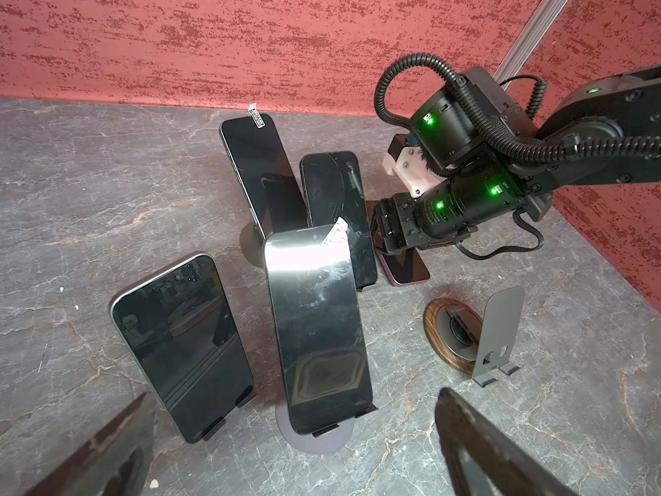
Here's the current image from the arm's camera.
TCP proximity winner the black phone at <171, 315> vs the magenta-edged phone at <405, 267>: the black phone
